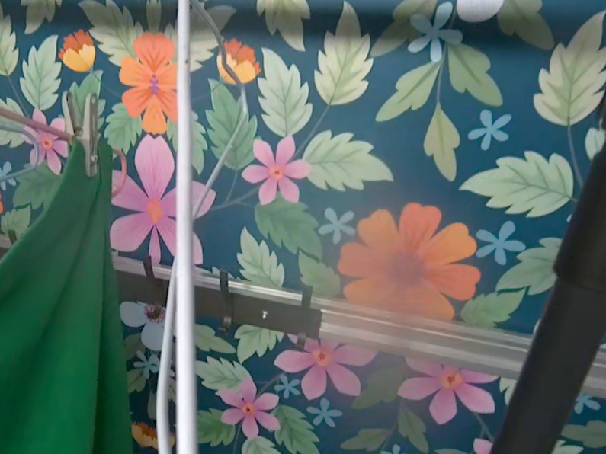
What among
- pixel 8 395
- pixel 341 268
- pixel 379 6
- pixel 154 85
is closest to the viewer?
pixel 8 395

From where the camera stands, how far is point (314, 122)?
0.47 m

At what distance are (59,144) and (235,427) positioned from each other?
0.35 meters

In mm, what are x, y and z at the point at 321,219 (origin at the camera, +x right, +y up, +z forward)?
(13, 5, 496)

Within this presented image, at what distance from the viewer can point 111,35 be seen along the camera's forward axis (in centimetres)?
46.4

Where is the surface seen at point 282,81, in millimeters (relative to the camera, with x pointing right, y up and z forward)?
(-22, 115, 463)

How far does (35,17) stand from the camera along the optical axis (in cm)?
46.5

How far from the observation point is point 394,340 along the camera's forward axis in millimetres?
489

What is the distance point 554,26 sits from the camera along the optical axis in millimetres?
429

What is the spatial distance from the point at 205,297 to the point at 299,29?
0.24 meters

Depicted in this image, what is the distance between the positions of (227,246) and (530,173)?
0.26 metres

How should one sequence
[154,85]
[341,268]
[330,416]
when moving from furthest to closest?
[330,416] > [341,268] > [154,85]

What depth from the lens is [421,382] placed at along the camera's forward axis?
1.746 ft

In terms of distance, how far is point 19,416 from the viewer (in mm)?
286

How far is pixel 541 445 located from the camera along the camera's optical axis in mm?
239

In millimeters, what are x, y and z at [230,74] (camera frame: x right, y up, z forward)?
(-67, 125, 465)

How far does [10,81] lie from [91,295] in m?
0.27

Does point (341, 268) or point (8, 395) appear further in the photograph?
point (341, 268)

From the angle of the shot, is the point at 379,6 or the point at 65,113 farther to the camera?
the point at 65,113

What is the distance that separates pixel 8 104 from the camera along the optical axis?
494 mm

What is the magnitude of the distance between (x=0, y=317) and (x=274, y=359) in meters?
0.33

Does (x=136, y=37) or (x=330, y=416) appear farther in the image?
(x=330, y=416)

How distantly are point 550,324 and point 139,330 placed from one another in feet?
1.42
